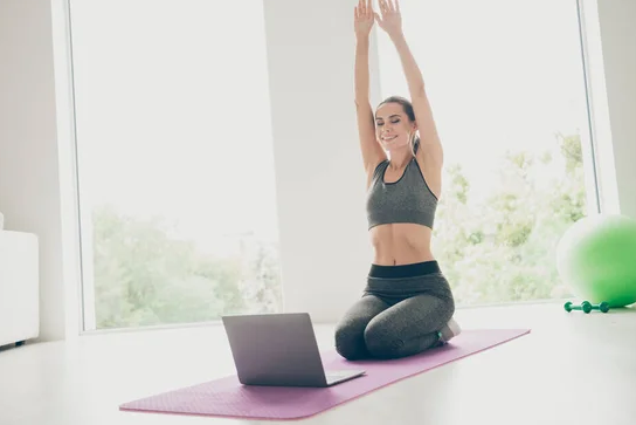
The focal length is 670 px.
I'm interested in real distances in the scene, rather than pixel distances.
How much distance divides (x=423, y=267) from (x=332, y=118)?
204 centimetres

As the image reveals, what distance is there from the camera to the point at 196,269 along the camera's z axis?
533 cm

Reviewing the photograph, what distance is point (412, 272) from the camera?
250cm

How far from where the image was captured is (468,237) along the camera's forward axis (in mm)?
5225

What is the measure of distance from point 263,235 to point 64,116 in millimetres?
1615

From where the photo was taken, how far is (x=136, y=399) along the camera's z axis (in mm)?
1863

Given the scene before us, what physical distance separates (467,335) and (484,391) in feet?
4.20

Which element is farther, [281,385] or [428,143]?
[428,143]

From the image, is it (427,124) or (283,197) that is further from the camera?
(283,197)

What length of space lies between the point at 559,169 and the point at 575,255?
5.41ft

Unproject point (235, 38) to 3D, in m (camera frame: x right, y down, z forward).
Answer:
(-0.62, -1.31, 5.01)

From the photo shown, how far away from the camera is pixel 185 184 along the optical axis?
5.35 metres

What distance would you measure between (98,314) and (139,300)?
1.84ft

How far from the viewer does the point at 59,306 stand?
171 inches

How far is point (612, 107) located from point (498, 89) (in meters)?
1.10

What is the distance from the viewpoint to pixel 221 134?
520 cm

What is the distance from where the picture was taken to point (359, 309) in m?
2.39

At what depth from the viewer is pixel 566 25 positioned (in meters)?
4.65

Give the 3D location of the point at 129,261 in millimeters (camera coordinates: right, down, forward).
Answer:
(-1549, 403, 5481)

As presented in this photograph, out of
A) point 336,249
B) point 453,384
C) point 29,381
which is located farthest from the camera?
point 336,249

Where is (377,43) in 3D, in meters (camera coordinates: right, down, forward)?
(0.39, -1.11, 4.42)

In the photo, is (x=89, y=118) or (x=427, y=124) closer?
(x=427, y=124)

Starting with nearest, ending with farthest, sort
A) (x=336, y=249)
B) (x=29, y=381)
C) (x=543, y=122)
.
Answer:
(x=29, y=381)
(x=336, y=249)
(x=543, y=122)
